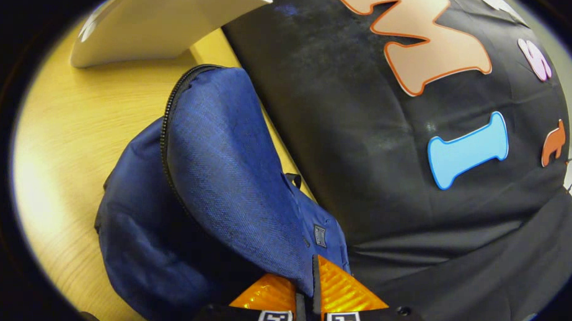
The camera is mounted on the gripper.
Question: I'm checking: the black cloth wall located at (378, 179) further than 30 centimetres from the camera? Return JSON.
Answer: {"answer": true}

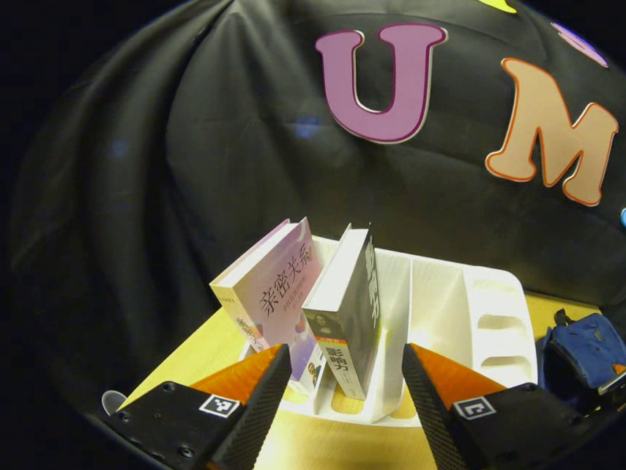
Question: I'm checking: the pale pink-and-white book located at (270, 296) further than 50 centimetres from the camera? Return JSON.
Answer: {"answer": false}

